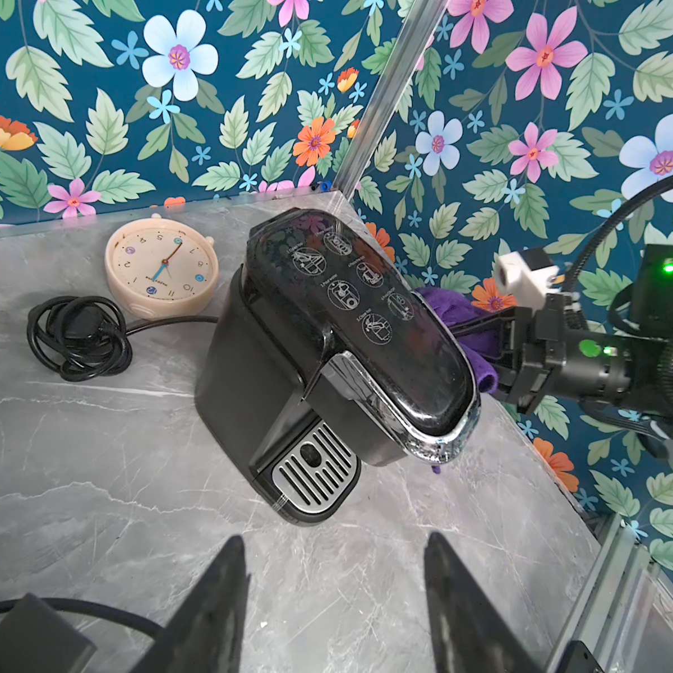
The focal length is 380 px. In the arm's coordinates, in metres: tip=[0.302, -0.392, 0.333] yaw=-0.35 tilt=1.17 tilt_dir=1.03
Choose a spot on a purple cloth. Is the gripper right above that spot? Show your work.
Purple cloth: pixel (448, 302)
Going straight down, the gripper lands at: (195, 622)
Error right in the picture ≈ 0.153 m
Error up in the picture ≈ 0.223 m
Picture right, in the arm's axes = (cos(yaw), sin(yaw)) = (cos(-0.35), sin(-0.35)) = (0.939, -0.343)
Picture up, in the arm's axes = (-sin(yaw), cos(yaw)) = (0.343, 0.939)
Move = error right * picture right + error up * picture up = 0.153 * (0.939, -0.343) + 0.223 * (0.343, 0.939) = (0.220, 0.157) m
Target = tip + move = (0.302, -0.392) + (0.220, 0.157) = (0.522, -0.235) m
Distance to move = sqrt(0.220^2 + 0.157^2) = 0.270 m
Lined up (within 0.02 m)? 0.270 >= 0.02, so no
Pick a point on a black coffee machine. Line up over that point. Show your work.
Black coffee machine: pixel (336, 377)
Going straight down, the gripper lands at: (195, 622)
Error right in the picture ≈ 0.037 m
Error up in the picture ≈ 0.114 m
Picture right, in the arm's axes = (cos(yaw), sin(yaw)) = (cos(-0.35), sin(-0.35)) = (0.939, -0.343)
Picture up, in the arm's axes = (-sin(yaw), cos(yaw)) = (0.343, 0.939)
Move = error right * picture right + error up * picture up = 0.037 * (0.939, -0.343) + 0.114 * (0.343, 0.939) = (0.074, 0.094) m
Target = tip + move = (0.302, -0.392) + (0.074, 0.094) = (0.376, -0.298) m
Distance to move = sqrt(0.074^2 + 0.094^2) = 0.120 m
Lined up before moving (within 0.02 m)? 0.120 >= 0.02, so no
